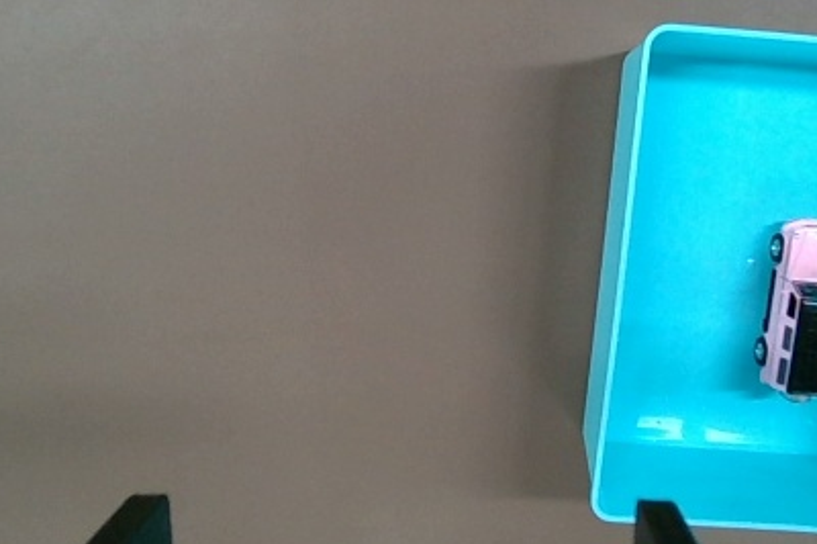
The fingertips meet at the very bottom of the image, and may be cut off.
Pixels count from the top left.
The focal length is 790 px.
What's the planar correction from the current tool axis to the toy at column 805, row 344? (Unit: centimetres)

Right 24.8 centimetres, down 6.1 centimetres.

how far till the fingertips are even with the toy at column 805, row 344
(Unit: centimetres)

36.6 centimetres.

